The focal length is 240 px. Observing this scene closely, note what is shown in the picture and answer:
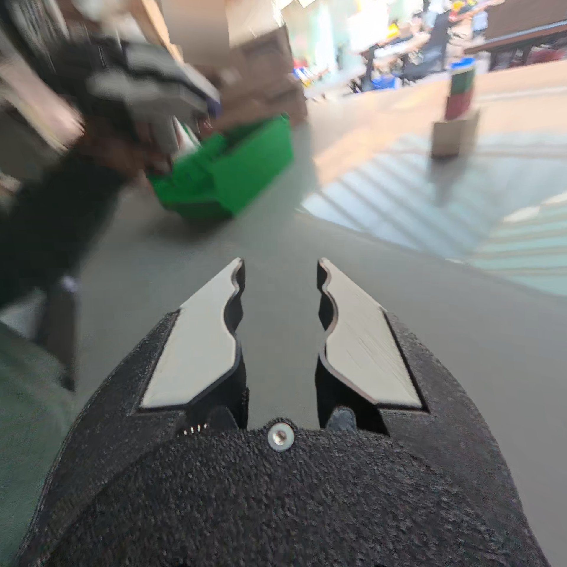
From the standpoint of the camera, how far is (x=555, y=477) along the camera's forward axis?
126 mm

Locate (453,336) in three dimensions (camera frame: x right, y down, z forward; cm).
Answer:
(13.7, 4.3, 19.2)

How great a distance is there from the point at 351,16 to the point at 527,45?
4653 millimetres

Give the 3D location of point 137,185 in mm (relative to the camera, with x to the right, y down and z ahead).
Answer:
(-613, -414, 999)

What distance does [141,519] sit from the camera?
0.133 ft

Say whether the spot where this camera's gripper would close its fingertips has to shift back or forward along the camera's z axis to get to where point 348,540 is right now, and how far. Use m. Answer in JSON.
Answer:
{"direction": "back", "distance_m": 0.114}

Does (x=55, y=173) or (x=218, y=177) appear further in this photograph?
(x=218, y=177)

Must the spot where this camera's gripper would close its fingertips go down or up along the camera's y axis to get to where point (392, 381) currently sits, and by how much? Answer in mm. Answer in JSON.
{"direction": "down", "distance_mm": 42}

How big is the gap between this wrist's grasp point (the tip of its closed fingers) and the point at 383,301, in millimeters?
132

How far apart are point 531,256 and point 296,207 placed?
313 millimetres

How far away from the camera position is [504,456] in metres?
0.138

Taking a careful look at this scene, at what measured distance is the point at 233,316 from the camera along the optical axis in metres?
0.098

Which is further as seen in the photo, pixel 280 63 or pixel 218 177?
pixel 280 63

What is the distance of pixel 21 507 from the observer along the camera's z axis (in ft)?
0.542

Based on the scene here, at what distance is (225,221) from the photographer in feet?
1.566

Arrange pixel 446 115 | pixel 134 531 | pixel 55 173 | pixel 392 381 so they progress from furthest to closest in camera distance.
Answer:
1. pixel 446 115
2. pixel 55 173
3. pixel 392 381
4. pixel 134 531

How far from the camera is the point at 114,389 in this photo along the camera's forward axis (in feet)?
0.213

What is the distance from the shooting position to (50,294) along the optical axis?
44.7 cm

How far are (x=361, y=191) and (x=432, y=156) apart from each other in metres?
0.137

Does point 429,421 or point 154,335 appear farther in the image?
point 154,335

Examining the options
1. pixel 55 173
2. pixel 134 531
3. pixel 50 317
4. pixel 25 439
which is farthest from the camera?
pixel 50 317

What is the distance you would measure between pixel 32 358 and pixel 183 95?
0.319 meters

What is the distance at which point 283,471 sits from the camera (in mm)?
47

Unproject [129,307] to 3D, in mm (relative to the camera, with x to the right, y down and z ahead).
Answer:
(-239, 37, 369)

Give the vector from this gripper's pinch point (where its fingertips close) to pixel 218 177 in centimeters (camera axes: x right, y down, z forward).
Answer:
(-11.4, -17.2, 26.4)

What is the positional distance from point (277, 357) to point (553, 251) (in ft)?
0.886

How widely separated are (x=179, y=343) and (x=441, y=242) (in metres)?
0.288
